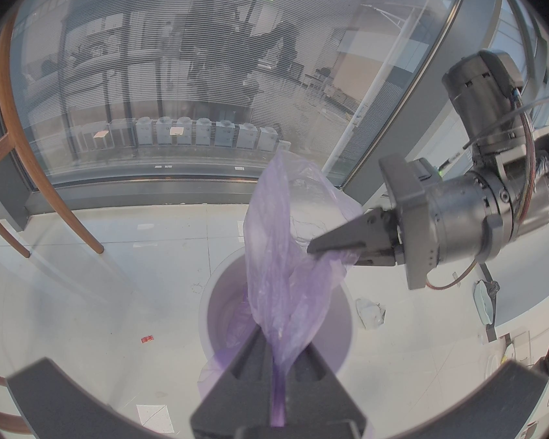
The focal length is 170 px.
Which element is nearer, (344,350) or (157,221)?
(344,350)

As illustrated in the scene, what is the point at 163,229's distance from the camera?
1.496 feet

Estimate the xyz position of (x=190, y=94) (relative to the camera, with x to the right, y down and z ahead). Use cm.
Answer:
(-22.0, -33.5, 36.2)

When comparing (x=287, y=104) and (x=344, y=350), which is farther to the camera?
(x=287, y=104)

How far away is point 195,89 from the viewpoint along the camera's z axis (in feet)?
1.169

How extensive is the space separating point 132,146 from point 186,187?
22.0 cm

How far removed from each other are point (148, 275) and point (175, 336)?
0.172 metres

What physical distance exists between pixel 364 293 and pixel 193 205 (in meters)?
0.681

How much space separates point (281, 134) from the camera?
1.759ft

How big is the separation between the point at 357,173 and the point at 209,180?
0.624 metres

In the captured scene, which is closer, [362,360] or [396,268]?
[362,360]

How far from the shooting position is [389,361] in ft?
1.259

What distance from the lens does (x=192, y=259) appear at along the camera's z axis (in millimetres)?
433

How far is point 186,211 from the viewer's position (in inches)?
20.54

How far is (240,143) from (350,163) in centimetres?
47.6

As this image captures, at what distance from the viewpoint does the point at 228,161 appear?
0.563m

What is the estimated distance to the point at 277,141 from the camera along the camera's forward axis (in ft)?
1.819

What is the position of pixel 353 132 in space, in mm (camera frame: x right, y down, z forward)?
(306, -338, 584)

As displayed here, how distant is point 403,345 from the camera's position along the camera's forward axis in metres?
0.430

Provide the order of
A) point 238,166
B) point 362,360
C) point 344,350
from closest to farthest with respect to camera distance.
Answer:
point 344,350 → point 362,360 → point 238,166

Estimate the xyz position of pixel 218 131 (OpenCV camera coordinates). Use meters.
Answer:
(-0.169, -0.268, 0.472)

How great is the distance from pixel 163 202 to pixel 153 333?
0.390m

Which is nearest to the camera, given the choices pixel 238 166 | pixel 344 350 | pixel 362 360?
pixel 344 350
